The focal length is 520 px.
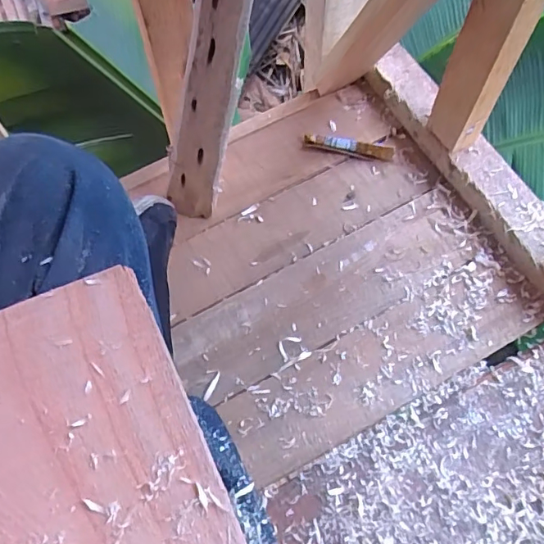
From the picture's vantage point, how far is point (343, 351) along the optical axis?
1.667ft

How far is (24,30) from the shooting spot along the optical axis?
2.189ft

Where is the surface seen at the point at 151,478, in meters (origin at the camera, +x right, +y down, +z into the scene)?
(-0.060, 0.103, 0.259)

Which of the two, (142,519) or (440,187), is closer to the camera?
(142,519)

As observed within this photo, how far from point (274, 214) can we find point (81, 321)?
0.319 metres

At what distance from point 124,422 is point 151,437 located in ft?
0.054

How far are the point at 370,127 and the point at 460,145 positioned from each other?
0.116 meters

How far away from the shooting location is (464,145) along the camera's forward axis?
548 mm

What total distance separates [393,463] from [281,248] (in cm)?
23.9

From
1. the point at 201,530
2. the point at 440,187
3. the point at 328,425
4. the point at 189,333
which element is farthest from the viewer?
the point at 440,187

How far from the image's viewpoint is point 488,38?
1.438 feet

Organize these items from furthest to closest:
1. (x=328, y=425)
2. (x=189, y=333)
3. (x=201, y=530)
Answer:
(x=189, y=333)
(x=328, y=425)
(x=201, y=530)

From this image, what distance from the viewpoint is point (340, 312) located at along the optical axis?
1.719 feet

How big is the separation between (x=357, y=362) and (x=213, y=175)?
23.7 cm

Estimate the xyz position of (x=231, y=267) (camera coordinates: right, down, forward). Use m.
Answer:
(-0.043, -0.005, 0.554)

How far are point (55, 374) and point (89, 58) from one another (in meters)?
0.597

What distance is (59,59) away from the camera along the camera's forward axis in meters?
0.721

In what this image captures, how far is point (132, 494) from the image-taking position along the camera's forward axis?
0.256m

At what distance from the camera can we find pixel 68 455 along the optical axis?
26.3 centimetres

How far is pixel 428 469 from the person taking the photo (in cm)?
46.0

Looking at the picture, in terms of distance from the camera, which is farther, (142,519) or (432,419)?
(432,419)

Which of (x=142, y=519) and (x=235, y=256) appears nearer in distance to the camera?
(x=142, y=519)

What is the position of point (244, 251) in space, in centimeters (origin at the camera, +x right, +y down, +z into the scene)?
(-3.0, -2.2, 56.4)
